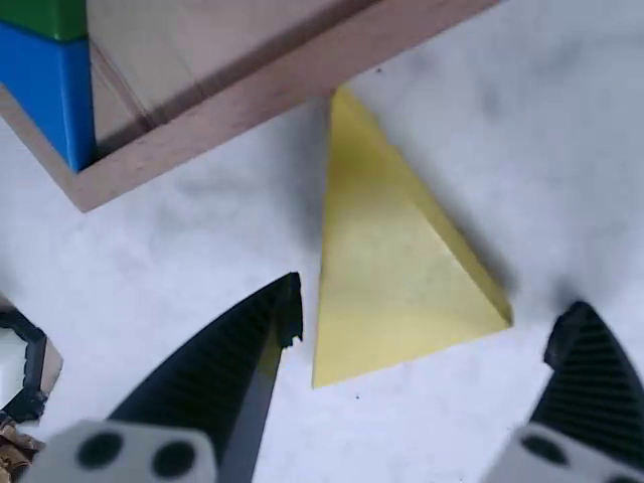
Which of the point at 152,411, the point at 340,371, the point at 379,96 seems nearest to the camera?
the point at 152,411

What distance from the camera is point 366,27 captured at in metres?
0.101

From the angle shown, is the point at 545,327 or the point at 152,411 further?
the point at 545,327

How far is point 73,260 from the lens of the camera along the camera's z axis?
0.176m

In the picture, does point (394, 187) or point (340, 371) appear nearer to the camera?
point (394, 187)

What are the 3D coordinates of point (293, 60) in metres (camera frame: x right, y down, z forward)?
(-0.009, -0.043, 0.109)

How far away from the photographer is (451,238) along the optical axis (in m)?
0.123

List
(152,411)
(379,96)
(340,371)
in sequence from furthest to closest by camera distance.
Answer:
1. (340,371)
2. (379,96)
3. (152,411)

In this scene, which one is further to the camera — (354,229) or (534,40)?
(354,229)

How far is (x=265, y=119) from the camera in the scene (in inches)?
4.68

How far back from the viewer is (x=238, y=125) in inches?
4.80

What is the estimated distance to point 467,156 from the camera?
4.52 inches

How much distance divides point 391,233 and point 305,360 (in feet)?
0.231

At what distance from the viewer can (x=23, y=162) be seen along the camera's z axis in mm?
159

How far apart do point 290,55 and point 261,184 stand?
0.040 meters

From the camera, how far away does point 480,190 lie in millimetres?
118

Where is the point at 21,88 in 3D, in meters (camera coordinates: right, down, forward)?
(-0.091, -0.045, 0.133)

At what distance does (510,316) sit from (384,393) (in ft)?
0.191

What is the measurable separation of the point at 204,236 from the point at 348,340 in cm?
5.9

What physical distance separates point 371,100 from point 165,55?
57mm

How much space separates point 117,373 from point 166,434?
14.7 cm

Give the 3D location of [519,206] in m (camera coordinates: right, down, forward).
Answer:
(0.048, -0.009, 0.117)

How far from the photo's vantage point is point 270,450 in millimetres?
205
